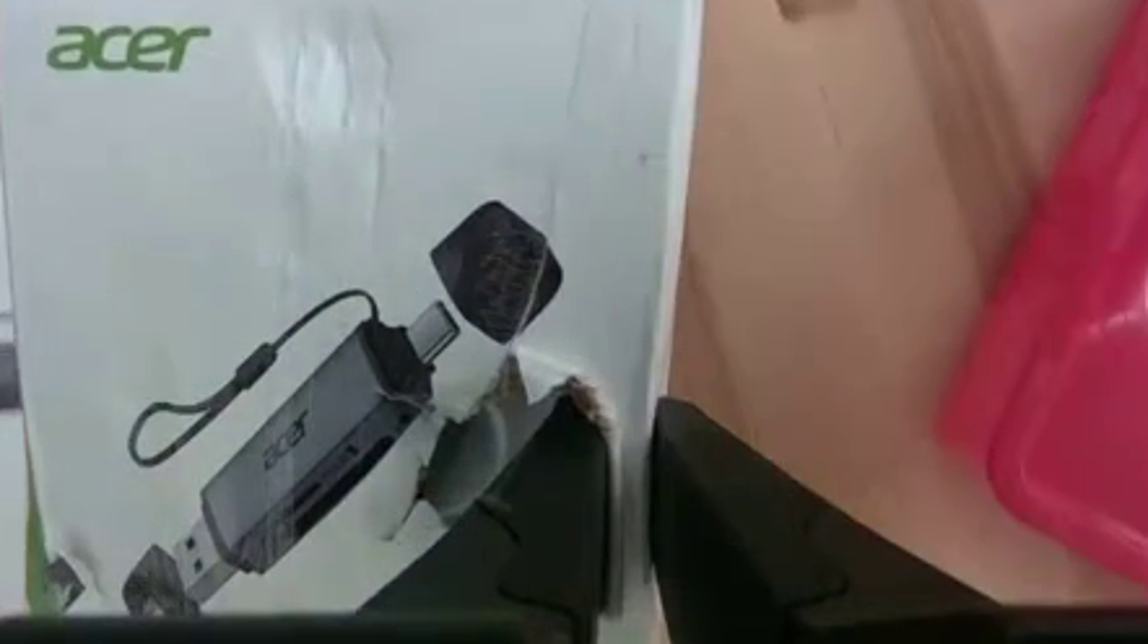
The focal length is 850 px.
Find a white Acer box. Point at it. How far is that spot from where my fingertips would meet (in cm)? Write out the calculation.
Where the fingertips would meet: at (640, 442), depth ≈ 10.9 cm
White Acer box: at (346, 149), depth ≈ 9.6 cm
Ahead = object depth − fingertip depth = 9.6 − 10.9 = -1.3 cm
Right of the fingertips ≈ -3.4 cm
Down from the fingertips ≈ -3.5 cm
Total distance = √(ahead² + right² + down²) = √((-1.3)² + (-3.4)² + (-3.5)²) = 5.0 cm
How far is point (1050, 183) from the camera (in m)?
0.18
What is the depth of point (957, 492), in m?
0.17
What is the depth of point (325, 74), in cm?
9.5
